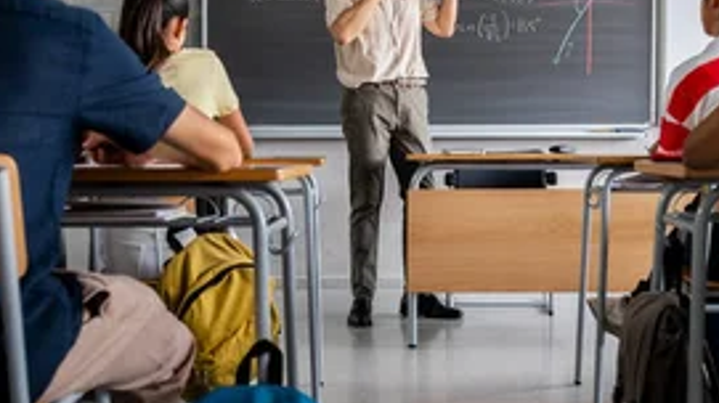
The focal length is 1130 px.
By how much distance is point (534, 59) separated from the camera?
547 centimetres

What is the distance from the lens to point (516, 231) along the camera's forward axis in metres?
4.00

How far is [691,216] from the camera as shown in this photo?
185 cm

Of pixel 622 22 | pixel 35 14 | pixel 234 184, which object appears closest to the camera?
pixel 35 14

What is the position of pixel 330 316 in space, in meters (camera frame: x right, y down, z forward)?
(-0.11, 0.48, 4.74)

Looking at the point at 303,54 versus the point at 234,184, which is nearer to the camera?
the point at 234,184

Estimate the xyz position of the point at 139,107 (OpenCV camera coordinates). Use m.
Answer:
(-0.27, -0.12, 1.45)

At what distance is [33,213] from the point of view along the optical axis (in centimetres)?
140

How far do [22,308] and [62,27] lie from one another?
332mm

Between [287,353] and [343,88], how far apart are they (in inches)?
121

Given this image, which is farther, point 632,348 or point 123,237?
point 123,237

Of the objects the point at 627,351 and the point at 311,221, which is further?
the point at 311,221

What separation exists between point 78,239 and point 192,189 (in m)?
3.96

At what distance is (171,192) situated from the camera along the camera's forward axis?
5.61 feet

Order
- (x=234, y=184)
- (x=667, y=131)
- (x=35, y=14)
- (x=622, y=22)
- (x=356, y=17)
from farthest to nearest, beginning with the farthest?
(x=622, y=22)
(x=356, y=17)
(x=667, y=131)
(x=234, y=184)
(x=35, y=14)

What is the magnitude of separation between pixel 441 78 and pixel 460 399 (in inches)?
105

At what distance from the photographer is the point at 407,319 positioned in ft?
14.7

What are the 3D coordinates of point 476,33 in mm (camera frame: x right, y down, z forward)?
(570, -821, 5480)

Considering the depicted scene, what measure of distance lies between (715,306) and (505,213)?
1973 millimetres

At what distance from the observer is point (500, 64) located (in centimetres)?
549

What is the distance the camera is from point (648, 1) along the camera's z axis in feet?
17.7

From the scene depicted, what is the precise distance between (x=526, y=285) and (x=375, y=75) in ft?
3.83

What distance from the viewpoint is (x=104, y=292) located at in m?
1.58
